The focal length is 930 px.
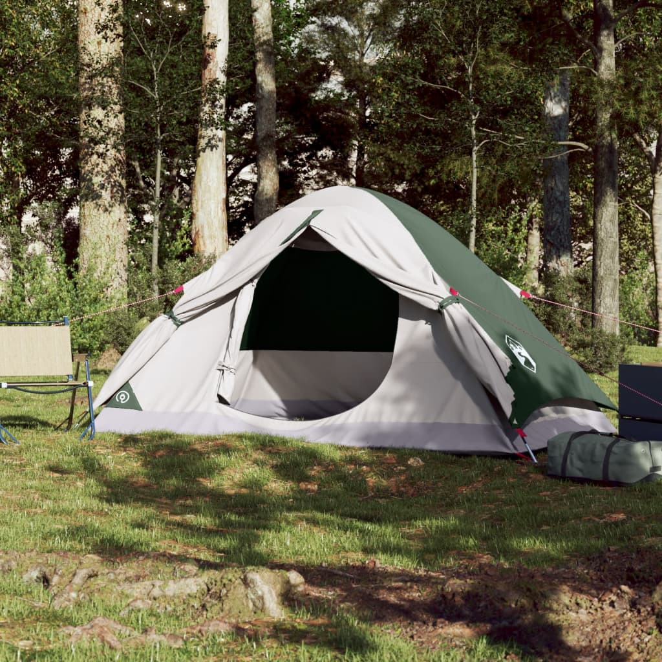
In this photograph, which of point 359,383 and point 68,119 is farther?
point 68,119

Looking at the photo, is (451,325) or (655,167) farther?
(655,167)

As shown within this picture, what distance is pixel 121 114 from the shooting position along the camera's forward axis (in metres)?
14.4

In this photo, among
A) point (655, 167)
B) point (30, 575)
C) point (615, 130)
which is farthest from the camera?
point (655, 167)

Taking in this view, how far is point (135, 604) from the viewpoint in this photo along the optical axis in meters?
3.51

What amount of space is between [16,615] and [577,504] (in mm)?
3387

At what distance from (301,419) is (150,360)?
175 centimetres

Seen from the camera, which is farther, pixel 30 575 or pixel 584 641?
pixel 30 575

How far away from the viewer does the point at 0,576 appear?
12.6 ft

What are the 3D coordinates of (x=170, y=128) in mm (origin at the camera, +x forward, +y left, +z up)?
(14375, 2496, 3148)

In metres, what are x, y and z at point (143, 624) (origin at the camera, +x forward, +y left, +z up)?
(3.37, 0.68, -1.07)

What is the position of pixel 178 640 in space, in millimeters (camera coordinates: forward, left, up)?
(3223, 530, -1080)

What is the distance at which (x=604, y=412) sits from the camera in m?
9.27

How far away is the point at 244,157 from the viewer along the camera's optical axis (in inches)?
1115

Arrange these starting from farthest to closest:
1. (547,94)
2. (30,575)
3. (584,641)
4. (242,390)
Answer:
(547,94) > (242,390) > (30,575) > (584,641)

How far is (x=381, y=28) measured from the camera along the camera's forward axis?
87.2 ft

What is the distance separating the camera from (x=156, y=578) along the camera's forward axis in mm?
3715

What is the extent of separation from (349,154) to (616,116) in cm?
1531

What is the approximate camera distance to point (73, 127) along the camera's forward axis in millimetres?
23297

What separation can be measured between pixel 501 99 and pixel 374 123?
1267 cm

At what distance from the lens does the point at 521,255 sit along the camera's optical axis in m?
29.3

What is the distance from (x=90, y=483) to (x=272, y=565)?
232cm

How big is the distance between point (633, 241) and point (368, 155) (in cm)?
1260
